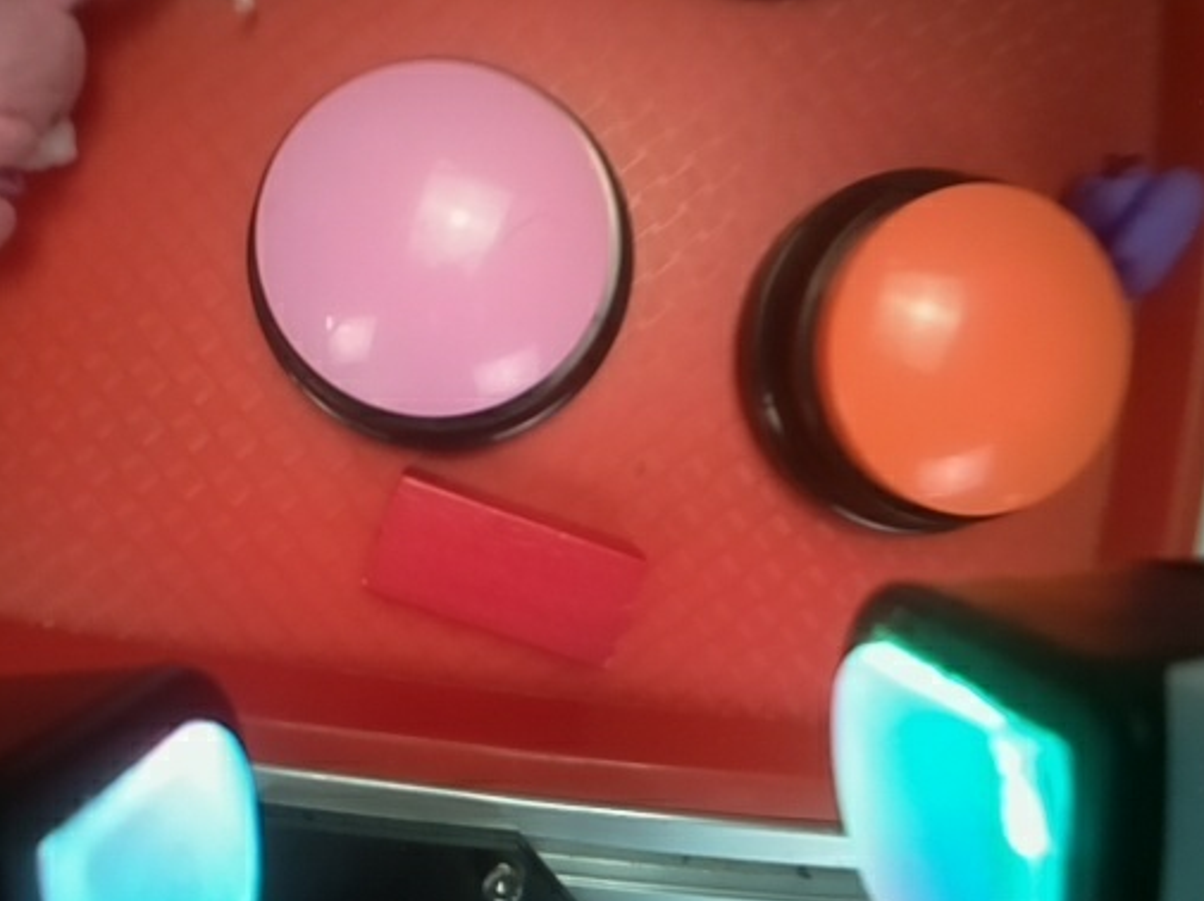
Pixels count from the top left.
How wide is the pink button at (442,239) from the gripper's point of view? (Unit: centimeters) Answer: 7.7 centimeters.
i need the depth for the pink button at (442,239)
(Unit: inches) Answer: 6.3 inches.
